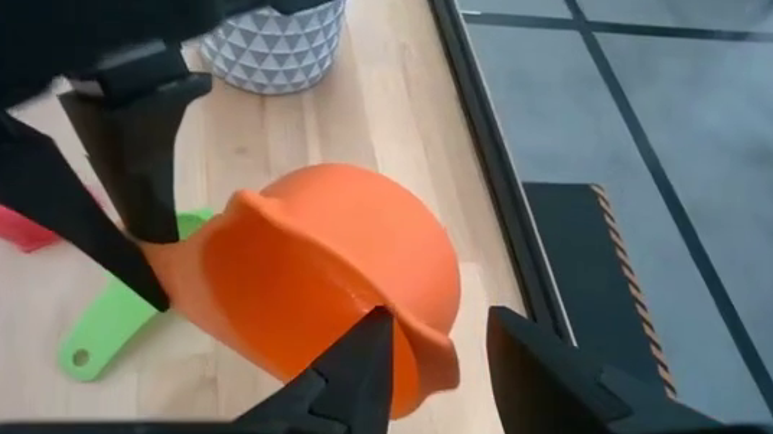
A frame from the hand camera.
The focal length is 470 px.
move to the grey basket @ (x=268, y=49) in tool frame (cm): 11 left, then 8 up, then 30 forward
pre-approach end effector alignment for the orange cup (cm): 3 left, then 2 up
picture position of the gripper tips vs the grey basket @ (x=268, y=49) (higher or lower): lower
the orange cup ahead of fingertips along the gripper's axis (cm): 1
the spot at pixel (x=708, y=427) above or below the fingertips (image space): below
